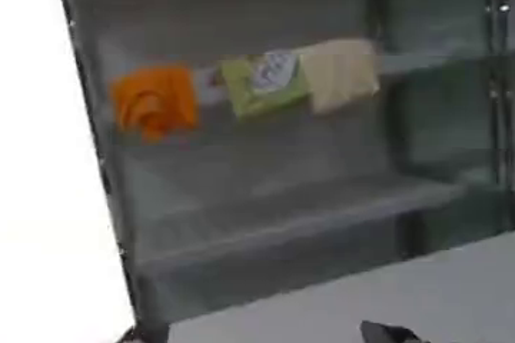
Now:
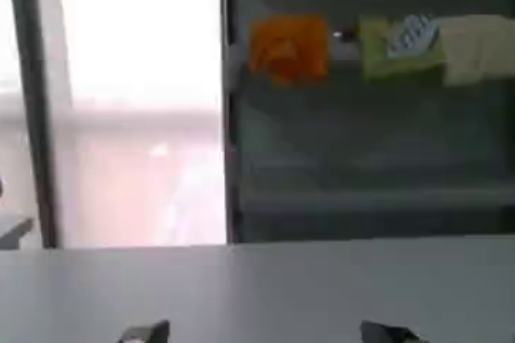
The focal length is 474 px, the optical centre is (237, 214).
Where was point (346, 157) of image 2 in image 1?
[242, 191]
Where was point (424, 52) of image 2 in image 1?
[288, 83]
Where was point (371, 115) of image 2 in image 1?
[256, 146]
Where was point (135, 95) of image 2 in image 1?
[12, 166]
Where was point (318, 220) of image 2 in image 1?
[227, 259]
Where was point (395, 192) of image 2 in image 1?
[291, 222]
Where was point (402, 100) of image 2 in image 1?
[283, 127]
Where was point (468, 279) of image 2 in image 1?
[350, 337]
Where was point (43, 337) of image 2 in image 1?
out of view
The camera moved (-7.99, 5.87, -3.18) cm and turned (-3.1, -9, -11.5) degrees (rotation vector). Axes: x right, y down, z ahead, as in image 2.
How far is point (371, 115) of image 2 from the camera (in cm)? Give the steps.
Same point in image 1: (256, 146)
Lens distortion: small
Corrected for the turn = (256, 146) rotated by (3.1, 9, 11.5) degrees = (348, 131)
Disparity in x = 348 - 371 = -23 px
Pixels from centre = 348 - 237 = 111 px
Depth = (focal length * move right - pixels from centre * move ahead) / disparity = (474 * (-7.99) - 111 * (-3.18)) / (-23) = (-3787.26 - (-352.98)) / (-23) = -3434.28 / (-23) = 149.3 cm
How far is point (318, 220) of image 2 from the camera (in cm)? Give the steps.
Same point in image 1: (227, 259)
Lens distortion: small
Corrected for the turn = (227, 259) rotated by (3.1, 9, 11.5) degrees = (295, 238)
Disparity in x = 295 - 318 = -23 px
Pixels from centre = 295 - 237 = 58 px
Depth = (focal length * move right - pixels from centre * move ahead) / disparity = (474 * (-7.99) - 58 * (-3.18)) / (-23) = (-3787.26 - (-184.44)) / (-23) = -3602.82 / (-23) = 156.6 cm
